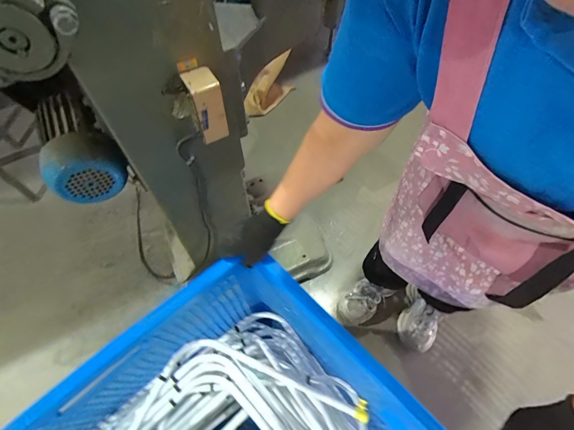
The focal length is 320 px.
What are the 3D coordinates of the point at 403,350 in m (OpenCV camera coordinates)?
(0.389, 0.452, 1.054)

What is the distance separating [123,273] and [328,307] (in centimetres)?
81.1

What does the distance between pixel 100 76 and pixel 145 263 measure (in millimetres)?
1005

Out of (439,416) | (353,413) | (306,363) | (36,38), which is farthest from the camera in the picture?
(439,416)

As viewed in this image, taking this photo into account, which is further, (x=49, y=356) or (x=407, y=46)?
(x=49, y=356)

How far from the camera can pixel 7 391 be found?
39.12 inches

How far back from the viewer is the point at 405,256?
729 mm

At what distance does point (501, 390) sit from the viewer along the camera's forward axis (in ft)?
3.365

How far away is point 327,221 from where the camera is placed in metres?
1.351

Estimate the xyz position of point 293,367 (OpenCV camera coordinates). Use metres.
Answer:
(0.015, 0.363, 0.752)

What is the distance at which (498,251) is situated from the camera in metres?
0.535

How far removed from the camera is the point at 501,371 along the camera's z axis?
1.050 metres

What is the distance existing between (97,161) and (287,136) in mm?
1437

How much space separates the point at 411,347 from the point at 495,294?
0.537m

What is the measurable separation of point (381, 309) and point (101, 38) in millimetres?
1136

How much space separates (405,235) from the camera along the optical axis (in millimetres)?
691

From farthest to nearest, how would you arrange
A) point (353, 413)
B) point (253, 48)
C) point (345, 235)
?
point (345, 235)
point (353, 413)
point (253, 48)

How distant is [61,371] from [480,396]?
139.5 centimetres

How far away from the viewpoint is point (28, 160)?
149.5 centimetres

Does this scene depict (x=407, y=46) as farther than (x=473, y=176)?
No

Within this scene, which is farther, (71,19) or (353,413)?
(353,413)

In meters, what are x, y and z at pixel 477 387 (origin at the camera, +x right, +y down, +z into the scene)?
(0.625, 0.566, 1.036)

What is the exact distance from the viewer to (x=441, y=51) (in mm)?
223
